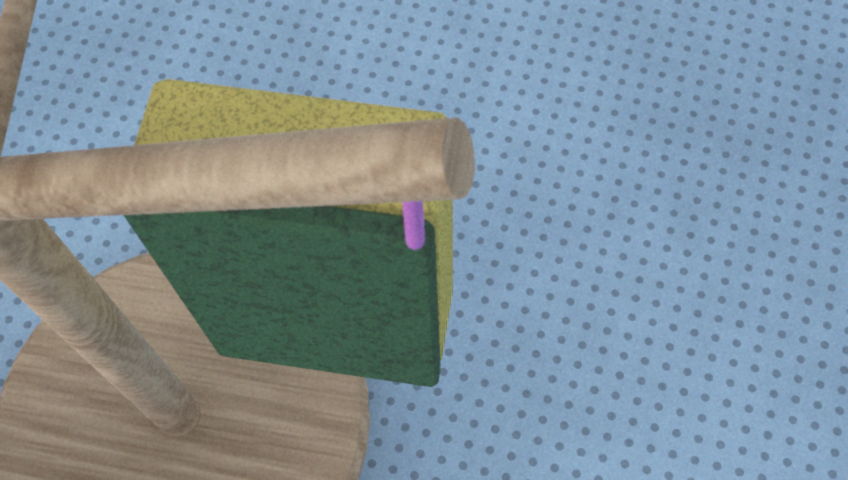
more distant: the spot at pixel (305, 464) or the spot at pixel (31, 238):
The spot at pixel (305, 464)
camera proximity the spot at pixel (448, 451) vs the sponge located at (301, 258):
The sponge located at (301, 258)
the sponge located at (301, 258) ↔ the spot at pixel (304, 399) distance:
18 cm
viewer distance to the spot at pixel (59, 465):
37 cm
the spot at pixel (658, 332) distance from viewpoint:
40 cm
the spot at pixel (380, 393) depth:
39 cm
depth of the spot at pixel (304, 399):
38 cm
